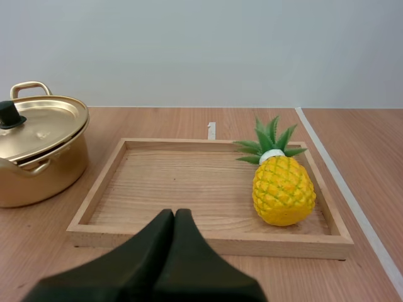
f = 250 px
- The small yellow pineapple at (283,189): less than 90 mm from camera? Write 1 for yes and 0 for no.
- 0
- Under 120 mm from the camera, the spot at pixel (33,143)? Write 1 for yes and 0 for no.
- 0
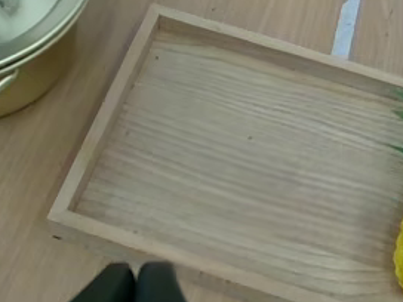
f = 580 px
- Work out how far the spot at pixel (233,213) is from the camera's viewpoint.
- About 325 mm.
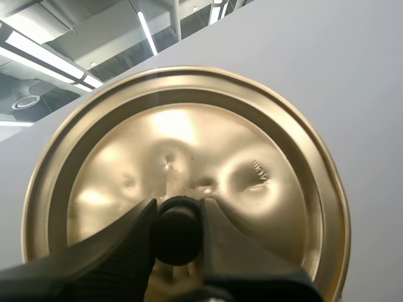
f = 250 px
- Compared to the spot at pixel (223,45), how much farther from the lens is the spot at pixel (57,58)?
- About 260 mm.
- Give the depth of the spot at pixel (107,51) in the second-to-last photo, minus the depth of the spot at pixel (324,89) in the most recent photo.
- 185 mm.
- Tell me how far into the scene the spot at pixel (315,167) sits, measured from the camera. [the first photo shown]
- About 292 mm.
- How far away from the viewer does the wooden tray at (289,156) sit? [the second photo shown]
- About 344 mm.
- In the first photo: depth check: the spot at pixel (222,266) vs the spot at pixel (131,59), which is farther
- The spot at pixel (131,59).
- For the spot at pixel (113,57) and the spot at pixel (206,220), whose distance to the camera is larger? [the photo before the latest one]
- The spot at pixel (113,57).
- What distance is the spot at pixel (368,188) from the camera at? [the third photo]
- About 185 mm.
